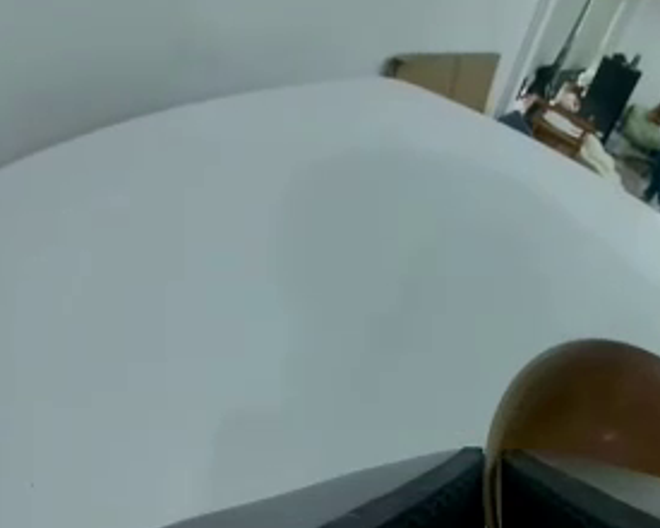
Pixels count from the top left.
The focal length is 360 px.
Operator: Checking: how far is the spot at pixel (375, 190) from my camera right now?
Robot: 27.4 centimeters
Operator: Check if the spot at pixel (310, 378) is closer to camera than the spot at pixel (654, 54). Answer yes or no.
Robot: yes
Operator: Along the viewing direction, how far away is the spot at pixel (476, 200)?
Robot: 27.3 centimeters
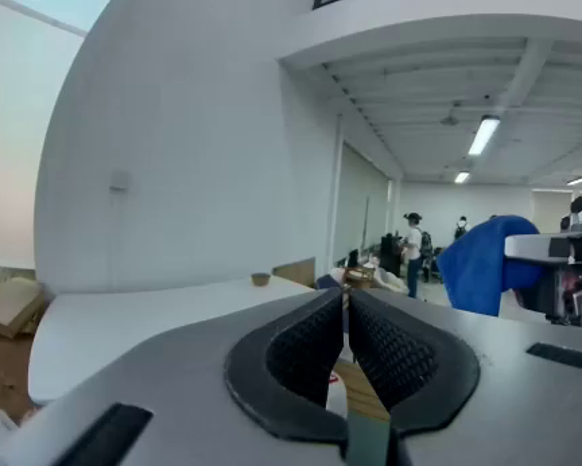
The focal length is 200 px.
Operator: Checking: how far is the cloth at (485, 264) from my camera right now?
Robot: 15.2 centimeters
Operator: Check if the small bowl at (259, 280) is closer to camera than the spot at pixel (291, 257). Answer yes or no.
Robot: yes
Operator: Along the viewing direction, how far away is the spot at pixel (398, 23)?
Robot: 67.4 centimeters
